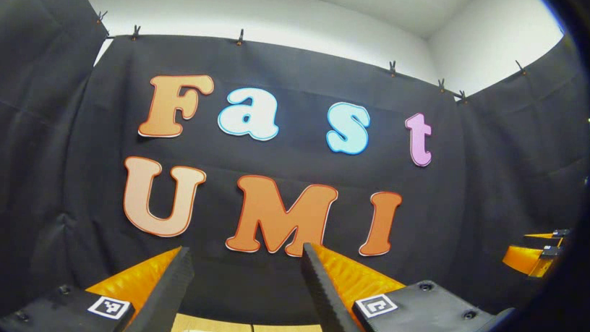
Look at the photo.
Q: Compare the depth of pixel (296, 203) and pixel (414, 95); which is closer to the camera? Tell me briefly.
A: Pixel (296, 203) and pixel (414, 95) differ in depth, and the closer of them is pixel (296, 203).
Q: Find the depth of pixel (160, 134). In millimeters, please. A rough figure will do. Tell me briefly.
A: Pixel (160, 134) has a depth from the camera of 705 millimeters.
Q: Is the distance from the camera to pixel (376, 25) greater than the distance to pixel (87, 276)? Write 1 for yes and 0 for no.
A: 1
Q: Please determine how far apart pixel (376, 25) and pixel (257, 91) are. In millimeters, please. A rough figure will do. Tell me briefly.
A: Straight-line distance, pixel (376, 25) to pixel (257, 91): 1620 millimeters.
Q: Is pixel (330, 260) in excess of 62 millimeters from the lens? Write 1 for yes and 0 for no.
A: 1
